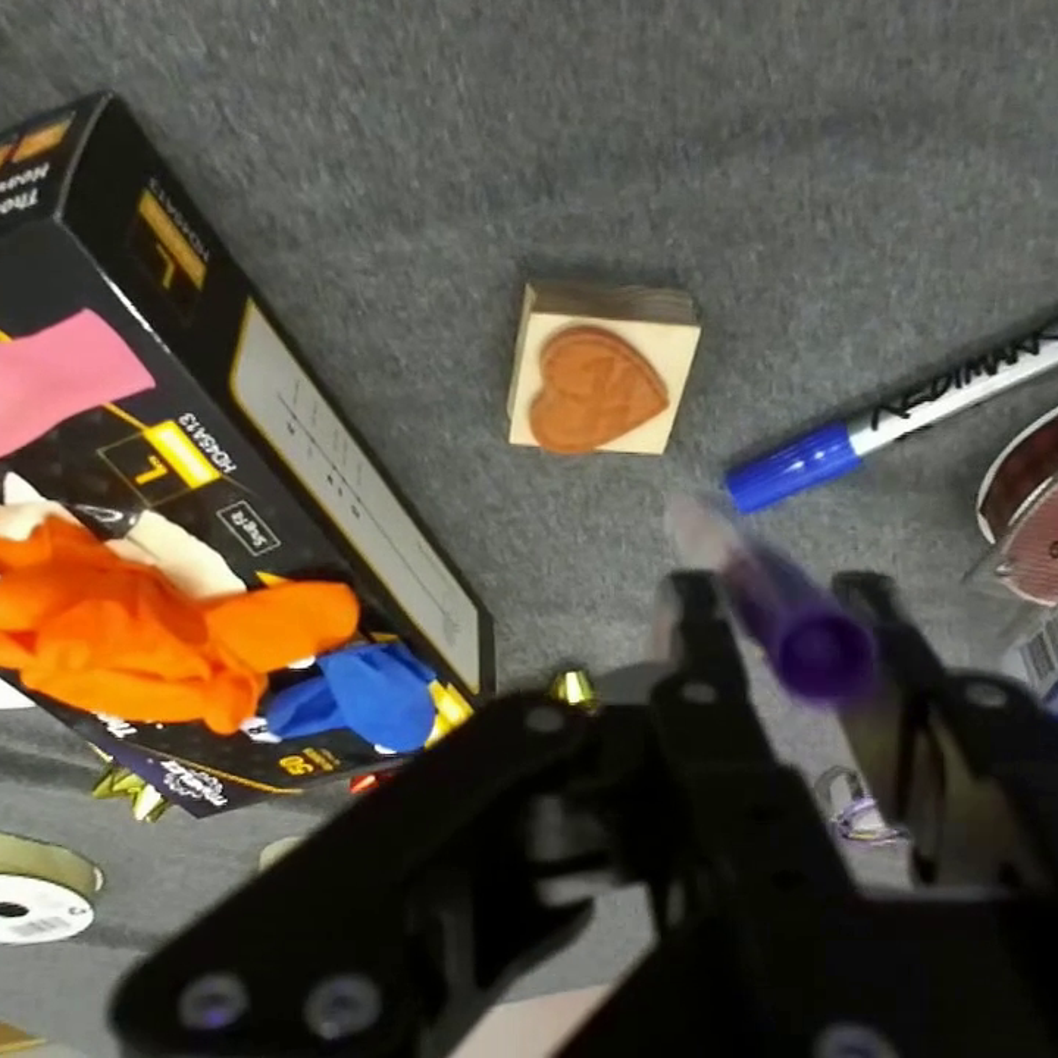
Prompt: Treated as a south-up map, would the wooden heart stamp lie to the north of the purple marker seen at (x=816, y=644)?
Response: No.

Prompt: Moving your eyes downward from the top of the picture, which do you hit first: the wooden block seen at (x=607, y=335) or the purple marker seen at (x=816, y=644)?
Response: The wooden block.

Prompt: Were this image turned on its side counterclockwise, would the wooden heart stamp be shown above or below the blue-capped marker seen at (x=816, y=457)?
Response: Below.

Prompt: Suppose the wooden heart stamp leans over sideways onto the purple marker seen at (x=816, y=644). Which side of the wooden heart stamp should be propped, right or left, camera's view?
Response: Right.

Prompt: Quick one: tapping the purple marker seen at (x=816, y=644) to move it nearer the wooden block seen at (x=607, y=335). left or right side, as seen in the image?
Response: Right.

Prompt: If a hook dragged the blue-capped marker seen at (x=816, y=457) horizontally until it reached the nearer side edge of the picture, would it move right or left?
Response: Right.

